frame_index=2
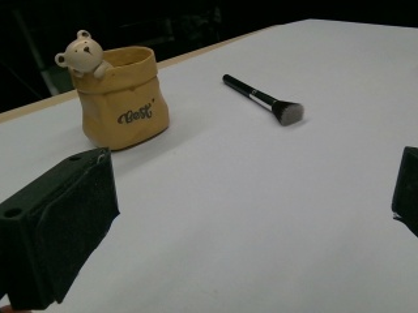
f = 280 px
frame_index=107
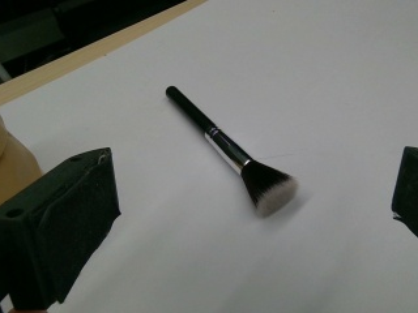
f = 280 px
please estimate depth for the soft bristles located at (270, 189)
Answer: 15.0cm
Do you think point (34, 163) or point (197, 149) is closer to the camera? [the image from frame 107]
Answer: point (34, 163)
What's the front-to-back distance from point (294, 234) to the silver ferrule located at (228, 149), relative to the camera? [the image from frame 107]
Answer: 3.9cm
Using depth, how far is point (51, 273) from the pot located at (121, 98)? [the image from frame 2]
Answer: 21.0cm
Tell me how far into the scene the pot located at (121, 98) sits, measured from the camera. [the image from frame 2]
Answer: 25.5cm
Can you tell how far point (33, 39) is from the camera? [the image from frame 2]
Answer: 139.9cm
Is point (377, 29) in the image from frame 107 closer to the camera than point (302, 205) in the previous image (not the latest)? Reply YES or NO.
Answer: NO
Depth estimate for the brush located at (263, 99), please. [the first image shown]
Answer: 31.0cm
